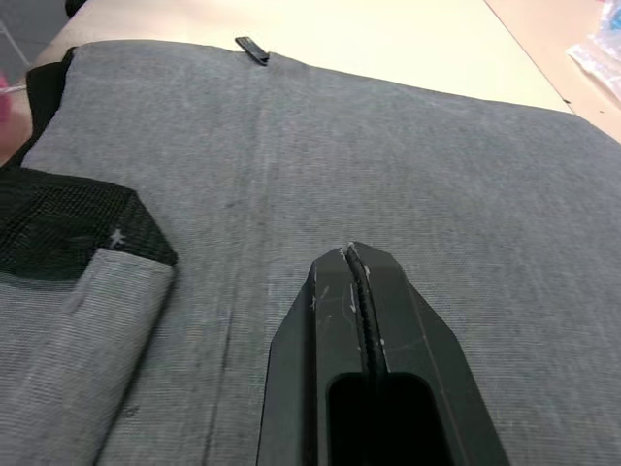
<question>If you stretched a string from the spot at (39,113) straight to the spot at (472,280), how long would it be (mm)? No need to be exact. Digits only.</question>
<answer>167</answer>
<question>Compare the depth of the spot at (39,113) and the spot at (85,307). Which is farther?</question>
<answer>spot at (39,113)</answer>
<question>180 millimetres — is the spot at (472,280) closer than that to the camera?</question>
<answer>Yes</answer>
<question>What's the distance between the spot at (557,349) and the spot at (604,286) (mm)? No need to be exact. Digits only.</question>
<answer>35</answer>
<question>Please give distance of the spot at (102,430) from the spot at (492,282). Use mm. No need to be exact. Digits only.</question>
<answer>107</answer>
